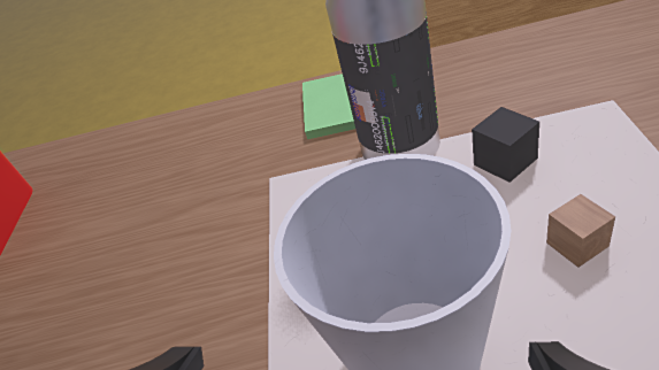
to point at the surface at x=527, y=190 how must the gripper move in left right and up down
Report lengths in millimetres. Answer in JSON. Positive means right and down. Answer: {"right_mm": 93, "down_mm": -16}
In which direction and by how much should the end effector translate sideways to align with the cube located at x=580, y=230, in millimetres? Answer in JSON. Use signs: + is right. Answer: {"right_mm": 104}
To aim at the tile located at x=327, y=107, where should the TCP go, across and up or down, in millimetres? Answer in JSON. Positive means right and down. Answer: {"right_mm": -42, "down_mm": -58}
